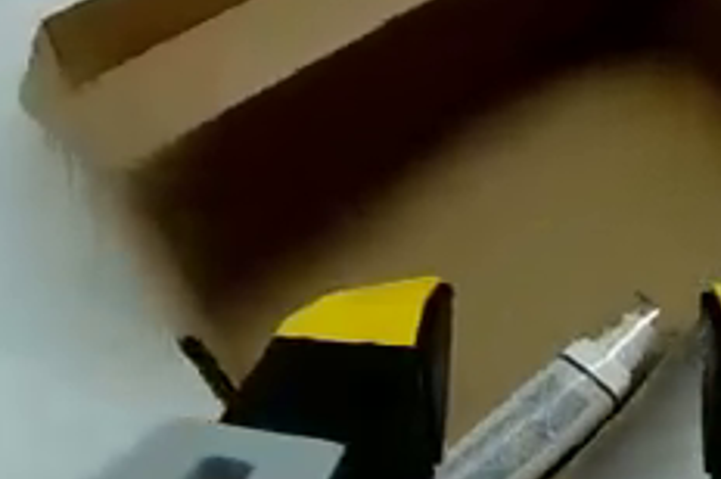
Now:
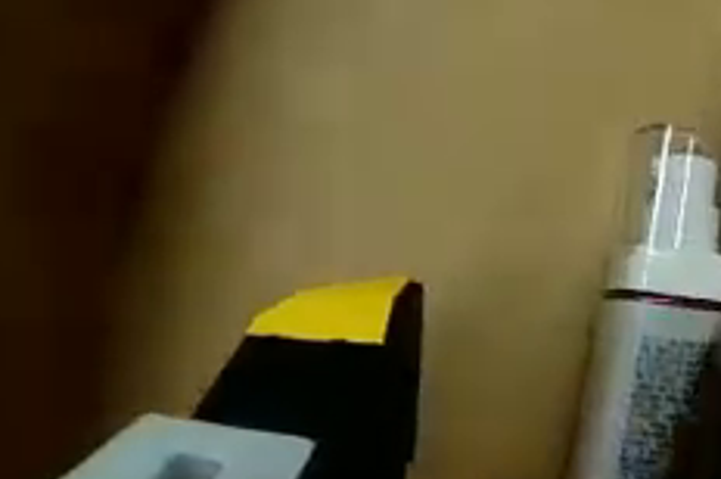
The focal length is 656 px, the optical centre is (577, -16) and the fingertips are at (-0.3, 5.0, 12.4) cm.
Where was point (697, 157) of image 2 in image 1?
[650, 323]
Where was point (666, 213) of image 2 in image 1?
[616, 338]
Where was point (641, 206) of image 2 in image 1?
[606, 328]
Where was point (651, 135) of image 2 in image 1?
[636, 307]
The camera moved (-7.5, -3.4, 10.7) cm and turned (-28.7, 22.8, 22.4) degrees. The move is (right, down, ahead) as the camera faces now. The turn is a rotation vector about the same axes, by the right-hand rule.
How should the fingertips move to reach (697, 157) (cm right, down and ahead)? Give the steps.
Match in image 1: (650, 323)
Lens distortion: too large to triangulate
Estimated depth: about 14.8 cm
Right of the camera = (x - centre x) * depth / focal length = (697 - 577) * 14.8 / 656 = 2.7 cm
Down from the camera = (y - centre y) * depth / focal length = (157 - (-16)) * 14.8 / 656 = 3.9 cm
From the fingertips = (right, down, depth) - fingertips = (2.7, 3.9, 14.8) - (-0.3, 5.0, 12.4) = (3.0, -1.1, 2.4) cm
Between the fingers? no
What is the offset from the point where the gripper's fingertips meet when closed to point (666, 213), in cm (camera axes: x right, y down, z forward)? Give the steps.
Match in image 1: (616, 338)
Lens distortion: too large to triangulate
Estimated depth: about 13.8 cm
Right of the camera: about 2.0 cm
Down from the camera: about 5.0 cm
From the fingertips = (right, down, depth) - fingertips = (2.0, 5.0, 13.8) - (-0.3, 5.0, 12.4) = (2.3, 0.0, 1.4) cm
Between the fingers? maybe
